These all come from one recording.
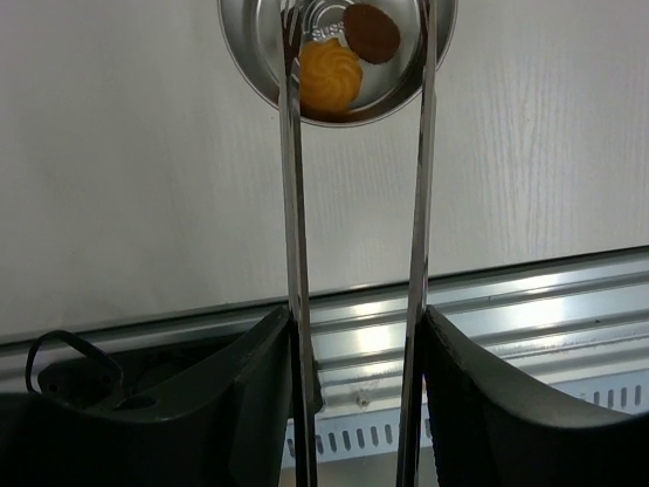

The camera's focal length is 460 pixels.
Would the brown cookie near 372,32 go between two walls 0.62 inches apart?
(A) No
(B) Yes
A
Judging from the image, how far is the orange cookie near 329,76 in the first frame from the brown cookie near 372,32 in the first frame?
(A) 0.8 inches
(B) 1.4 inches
B
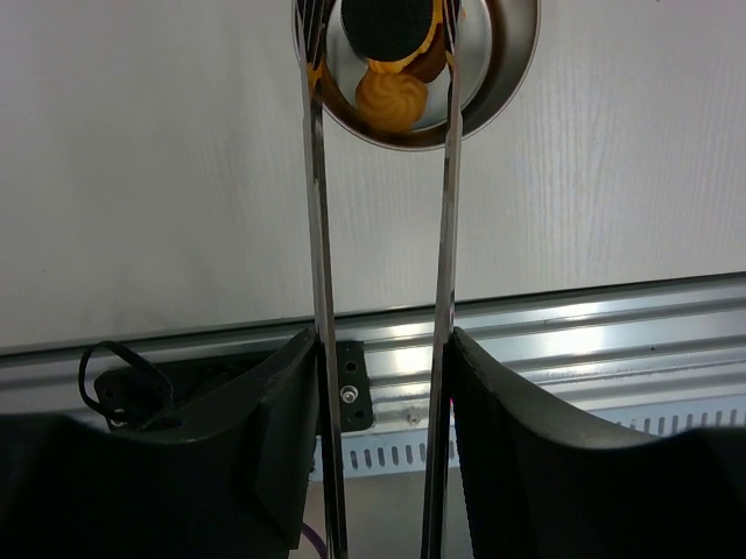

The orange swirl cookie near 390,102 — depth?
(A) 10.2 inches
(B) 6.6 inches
A
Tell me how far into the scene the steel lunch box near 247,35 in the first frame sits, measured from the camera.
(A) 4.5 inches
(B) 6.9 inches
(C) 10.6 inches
C
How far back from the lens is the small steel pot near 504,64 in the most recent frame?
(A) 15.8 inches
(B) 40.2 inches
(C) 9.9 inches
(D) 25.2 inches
C
